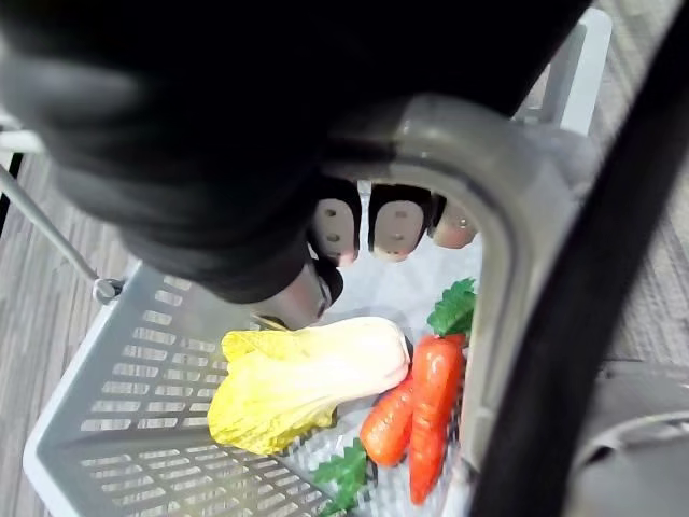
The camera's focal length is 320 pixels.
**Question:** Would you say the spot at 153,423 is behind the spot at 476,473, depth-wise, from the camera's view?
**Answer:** Yes

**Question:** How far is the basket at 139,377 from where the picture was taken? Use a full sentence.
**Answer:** The distance between the lens and the basket at 139,377 is 28.8cm.

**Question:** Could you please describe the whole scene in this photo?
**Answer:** A black gripper with pale fingertip pads reaches over a light grey plastic basket with slotted sides. Inside the basket are a yellow and white cabbage and two orange-red carrots with green leaves. The basket rests on a grey surface with a wood-like grain.

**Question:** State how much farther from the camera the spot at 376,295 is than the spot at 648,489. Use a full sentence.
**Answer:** Along the optical axis, the spot at 376,295 is offset behind the spot at 648,489 by 27.8cm.

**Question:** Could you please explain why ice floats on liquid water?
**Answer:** Ice floats because it is less dense than liquid water.

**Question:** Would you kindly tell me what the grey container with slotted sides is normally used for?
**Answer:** It is normally used for holding and carrying things such as groceries.

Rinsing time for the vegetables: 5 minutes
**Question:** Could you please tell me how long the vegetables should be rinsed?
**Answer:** 5 minutes.

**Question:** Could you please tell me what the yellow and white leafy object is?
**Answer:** It looks like a Chinese cabbage, also called napa cabbage.

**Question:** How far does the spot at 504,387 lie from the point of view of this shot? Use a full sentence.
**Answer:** The camera depth at the spot at 504,387 is 6.6cm.

